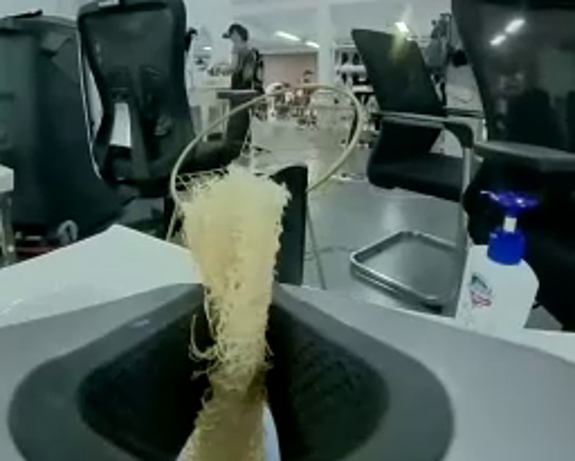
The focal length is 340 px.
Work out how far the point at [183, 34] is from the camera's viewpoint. Roughly 85 cm.
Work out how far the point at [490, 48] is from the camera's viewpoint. Roughly 67 cm.
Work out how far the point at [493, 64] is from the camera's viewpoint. Roughly 67 cm.
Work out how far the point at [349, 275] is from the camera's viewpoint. Roughly 137 cm.
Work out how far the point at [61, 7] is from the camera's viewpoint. Roughly 171 cm.
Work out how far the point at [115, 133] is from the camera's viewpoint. Roughly 101 cm.
